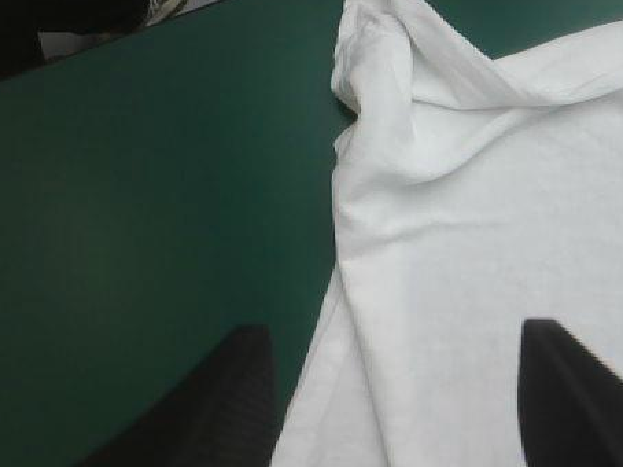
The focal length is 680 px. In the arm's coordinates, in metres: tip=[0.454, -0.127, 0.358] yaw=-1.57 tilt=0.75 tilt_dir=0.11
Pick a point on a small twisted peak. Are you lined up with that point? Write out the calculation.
Small twisted peak: pixel (375, 19)
Where the gripper would land if lowered vertically: (450, 434)
Gap right in the image: about -0.037 m
Gap up in the image: about 0.274 m
Image right, in the arm's axes = (cos(yaw), sin(yaw)) = (cos(-1.57), sin(-1.57)) = (0.001, -1.000)
Image up, in the arm's axes = (-sin(yaw), cos(yaw)) = (1.000, 0.001)
Move = gap right * image right + gap up * image up = -0.037 * (0.001, -1.000) + 0.274 * (1.000, 0.001) = (0.274, 0.037) m
Target = tip + move = (0.454, -0.127) + (0.274, 0.037) = (0.728, -0.090) m
Distance to move = sqrt(0.274^2 + 0.037^2) = 0.276 m
Lined up (within 0.02 m)? 0.276 >= 0.02, so no
